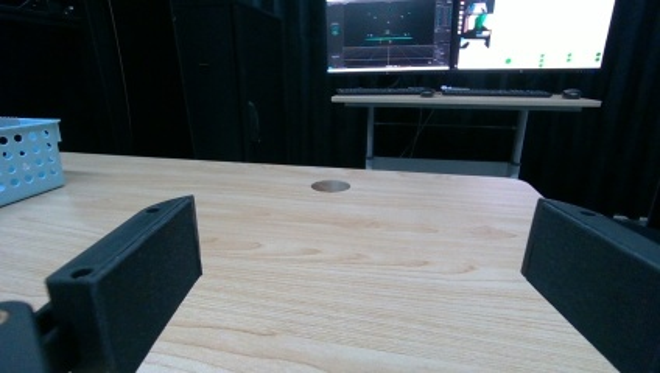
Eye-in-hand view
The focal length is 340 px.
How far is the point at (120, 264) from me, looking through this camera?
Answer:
Roughly 2.4 inches
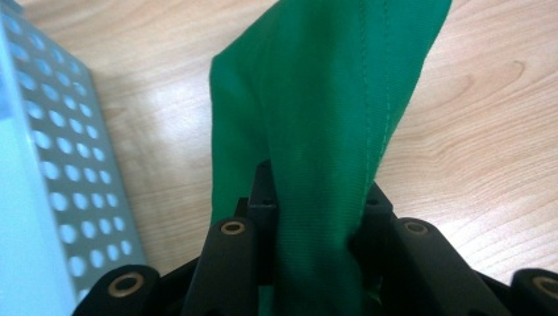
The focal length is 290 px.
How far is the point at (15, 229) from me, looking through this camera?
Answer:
Roughly 7.6 inches
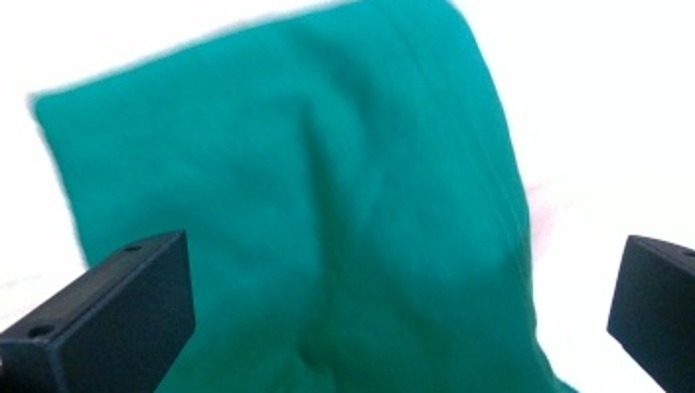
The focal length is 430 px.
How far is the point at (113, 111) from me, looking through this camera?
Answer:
Roughly 5.1 inches
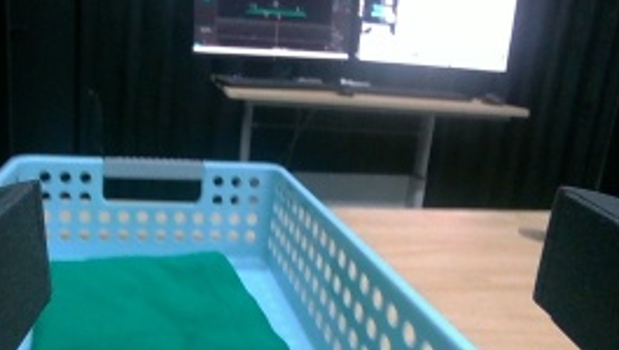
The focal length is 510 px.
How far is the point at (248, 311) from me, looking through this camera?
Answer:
Roughly 11.8 inches
